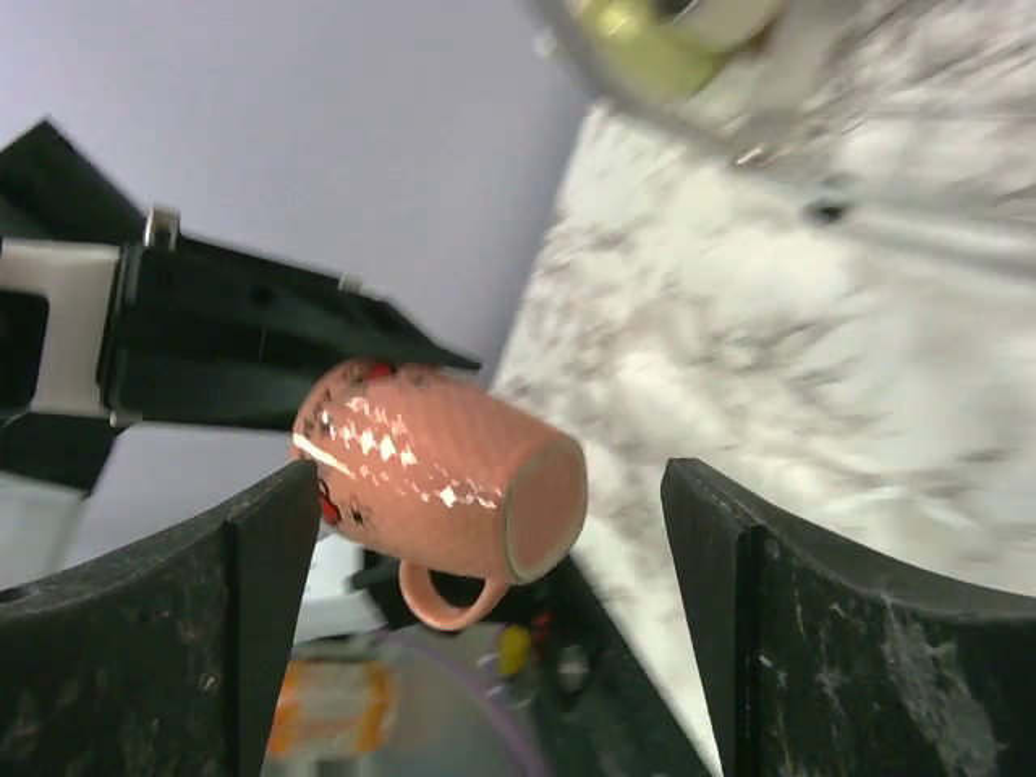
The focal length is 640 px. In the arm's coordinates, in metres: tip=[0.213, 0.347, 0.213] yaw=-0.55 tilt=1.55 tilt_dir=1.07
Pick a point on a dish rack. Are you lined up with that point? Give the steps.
Dish rack: pixel (883, 114)
Spot straight below the gripper: (1014, 583)
Gap right in the picture ~ 0.049 m (measured parallel to the ground, though from here the point appears left of the landing spot)
Gap up in the picture ~ 0.215 m
Picture right, in the arm's axes = (cos(yaw), sin(yaw)) = (cos(-0.55), sin(-0.55)) = (0.853, -0.523)
Picture up, in the arm's axes = (-sin(yaw), cos(yaw)) = (0.523, 0.853)
Move = gap right * picture right + gap up * picture up = 0.049 * (0.853, -0.523) + 0.215 * (0.523, 0.853) = (0.154, 0.158) m
New position = tip + move = (0.213, 0.347) + (0.154, 0.158) = (0.367, 0.505) m
Distance to move = sqrt(0.154**2 + 0.158**2) = 0.221 m
Lined up (within 0.02 m)? 0.221 >= 0.02, so no
